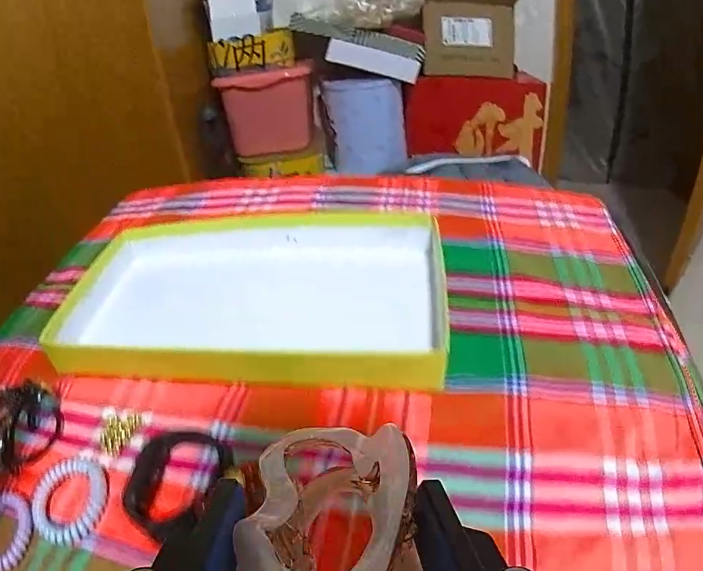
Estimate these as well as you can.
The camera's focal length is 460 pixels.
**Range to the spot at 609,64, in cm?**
138.9cm, roughly.

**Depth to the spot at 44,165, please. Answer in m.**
Roughly 0.747m.

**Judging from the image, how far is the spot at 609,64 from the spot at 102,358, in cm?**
Best guess: 184.2cm.

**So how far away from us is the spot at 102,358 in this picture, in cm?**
The camera is 26.9cm from the spot at 102,358.

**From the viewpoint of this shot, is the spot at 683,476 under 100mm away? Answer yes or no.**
No.

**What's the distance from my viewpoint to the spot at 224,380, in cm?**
Roughly 26.9cm.

